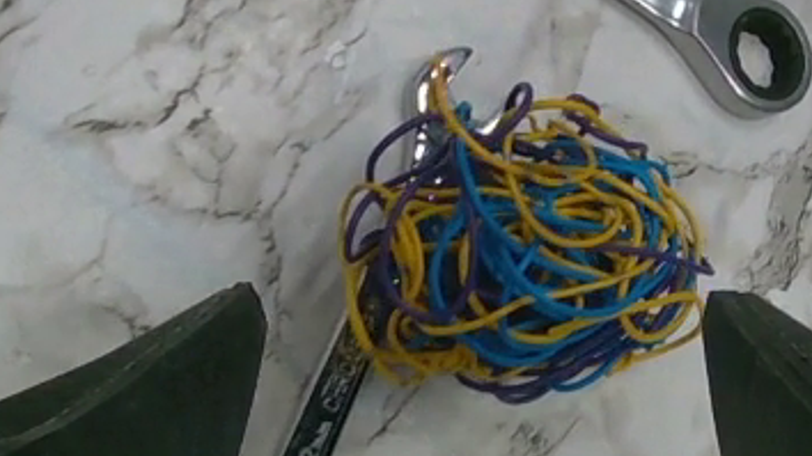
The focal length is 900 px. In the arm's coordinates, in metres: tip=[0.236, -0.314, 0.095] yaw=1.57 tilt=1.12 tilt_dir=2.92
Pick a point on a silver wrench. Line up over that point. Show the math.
Silver wrench: at (707, 19)
Going straight down, the gripper lands at: (421, 328)
Error right in the picture ≈ 0.094 m
Error up in the picture ≈ 0.093 m
Picture right, in the arm's axes = (cos(yaw), sin(yaw)) = (cos(1.57), sin(1.57)) = (0.001, 1.000)
Picture up, in the arm's axes = (-sin(yaw), cos(yaw)) = (-1.000, 0.001)
Move = error right * picture right + error up * picture up = 0.094 * (0.001, 1.000) + 0.093 * (-1.000, 0.001) = (-0.093, 0.094) m
Goal = tip + move = (0.236, -0.314) + (-0.093, 0.094) = (0.143, -0.220) m
Distance to move = sqrt((-0.093)^2 + 0.094^2) = 0.132 m
Already lined up (within 0.02 m)? 0.132 >= 0.02, so no
